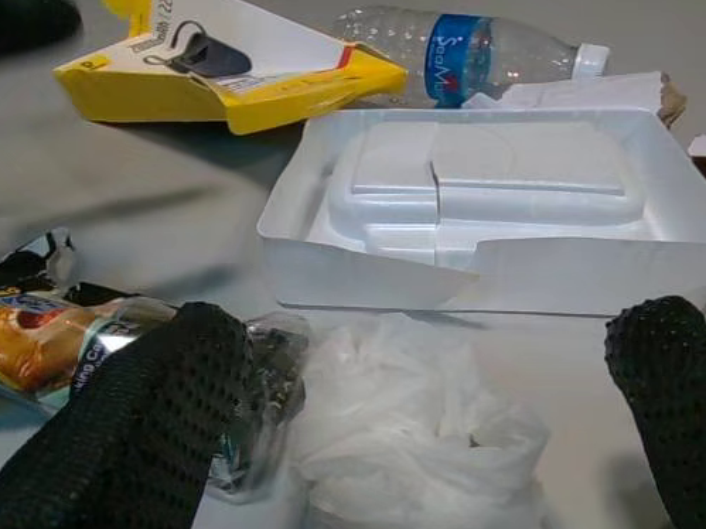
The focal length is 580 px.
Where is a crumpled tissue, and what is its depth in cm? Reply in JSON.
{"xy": [412, 442], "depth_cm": 11.4}
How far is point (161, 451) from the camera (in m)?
0.070
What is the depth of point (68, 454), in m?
0.060
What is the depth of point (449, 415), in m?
0.124
